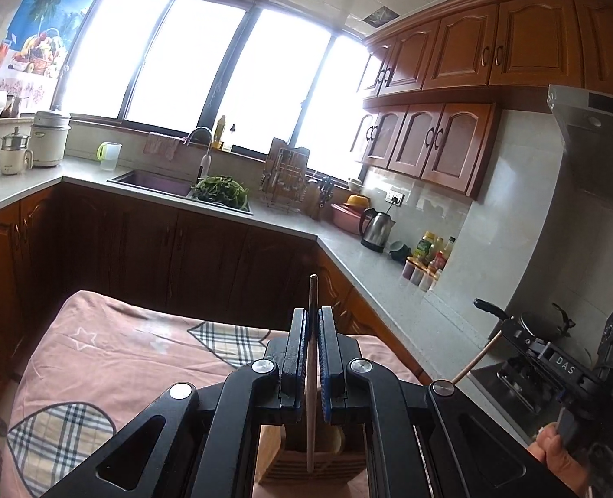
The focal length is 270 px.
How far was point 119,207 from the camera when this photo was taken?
1052 mm

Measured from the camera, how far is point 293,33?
157.2cm

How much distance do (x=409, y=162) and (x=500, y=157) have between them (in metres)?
0.52

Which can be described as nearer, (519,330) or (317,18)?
(519,330)

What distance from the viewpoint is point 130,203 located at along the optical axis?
41.95 inches

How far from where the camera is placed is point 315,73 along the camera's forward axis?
5.739 ft

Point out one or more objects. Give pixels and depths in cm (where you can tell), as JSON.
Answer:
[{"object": "chopstick", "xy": [310, 413]}, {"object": "grey counter", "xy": [365, 262]}, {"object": "wooden utensil holder", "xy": [278, 467], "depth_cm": 24.1}]

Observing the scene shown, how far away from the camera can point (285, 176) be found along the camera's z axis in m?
1.62

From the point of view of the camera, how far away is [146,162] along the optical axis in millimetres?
1460

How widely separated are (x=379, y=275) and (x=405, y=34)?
4.860ft

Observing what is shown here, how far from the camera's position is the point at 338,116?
1945mm

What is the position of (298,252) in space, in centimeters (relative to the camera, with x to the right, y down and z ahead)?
(-4.3, 1.6, 141.4)

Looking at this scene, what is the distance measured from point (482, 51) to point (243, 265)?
152.7 cm

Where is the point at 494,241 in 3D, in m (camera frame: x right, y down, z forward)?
(0.677, -0.027, 0.791)

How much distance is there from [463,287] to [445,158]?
1.848 ft

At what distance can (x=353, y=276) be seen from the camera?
1.03 meters

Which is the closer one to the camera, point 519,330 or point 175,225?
point 519,330

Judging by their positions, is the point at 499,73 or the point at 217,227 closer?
the point at 499,73
